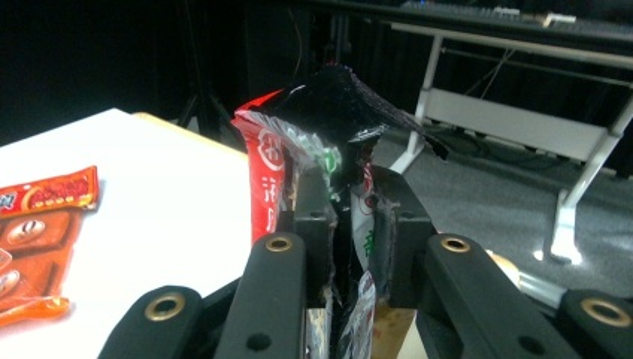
depth reading for the surface at x=142, y=154 (m): 0.56
camera proximity the surface at x=323, y=241 vs the surface at x=191, y=165: surface at x=323, y=241
the surface at x=206, y=93/the surface at x=123, y=97 farther from lens: surface at x=206, y=93
